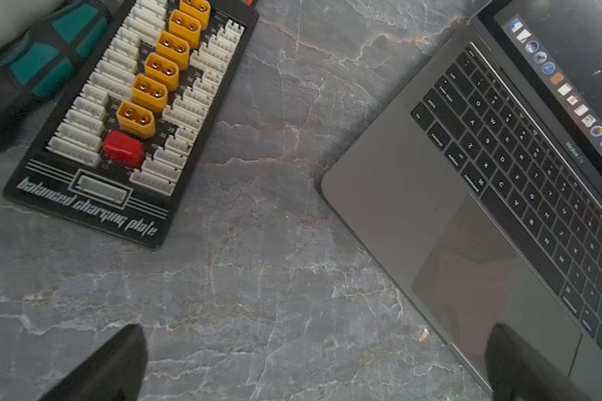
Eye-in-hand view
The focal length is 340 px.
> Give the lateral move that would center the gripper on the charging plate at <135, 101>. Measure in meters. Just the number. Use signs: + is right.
-0.088
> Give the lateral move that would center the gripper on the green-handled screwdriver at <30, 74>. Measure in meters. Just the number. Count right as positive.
-0.127
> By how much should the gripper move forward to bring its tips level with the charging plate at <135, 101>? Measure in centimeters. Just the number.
10.0
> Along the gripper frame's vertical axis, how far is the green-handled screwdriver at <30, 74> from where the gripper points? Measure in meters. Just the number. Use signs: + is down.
-0.047
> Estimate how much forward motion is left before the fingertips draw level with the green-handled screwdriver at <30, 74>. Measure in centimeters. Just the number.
8.9
